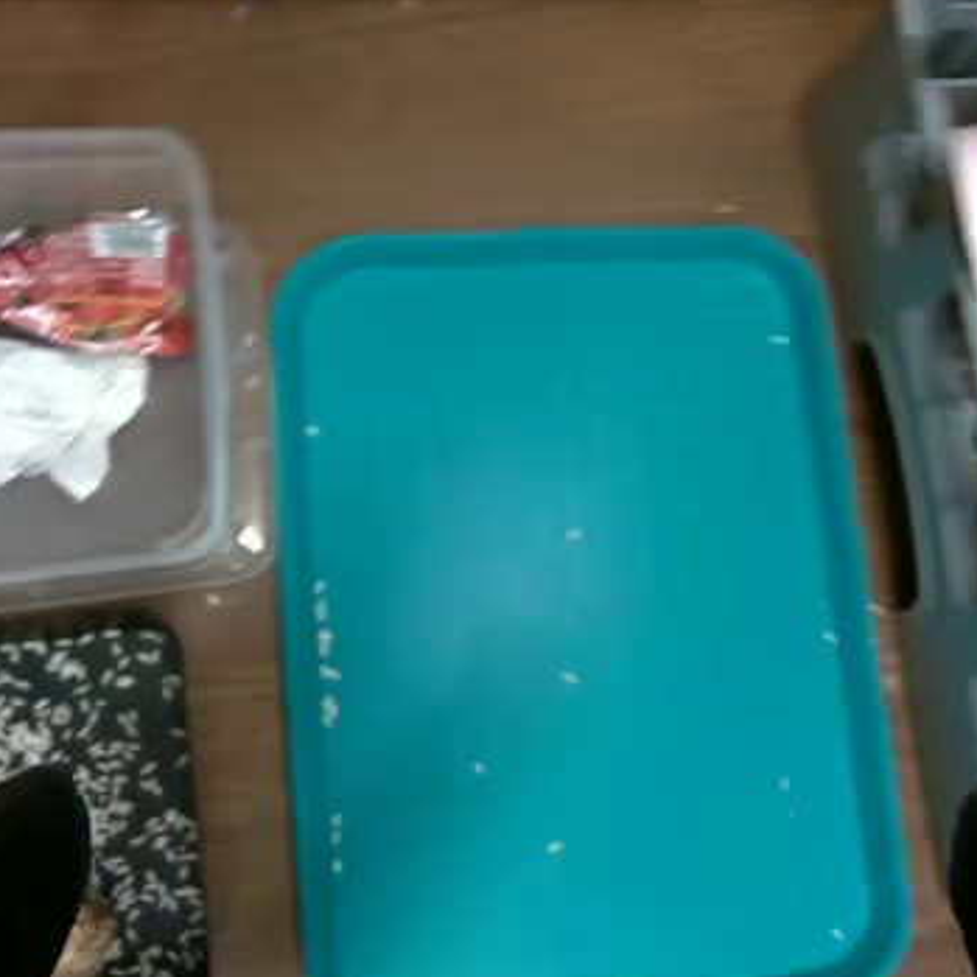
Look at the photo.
[INFO] fingertips to the red wrapper: 427 mm
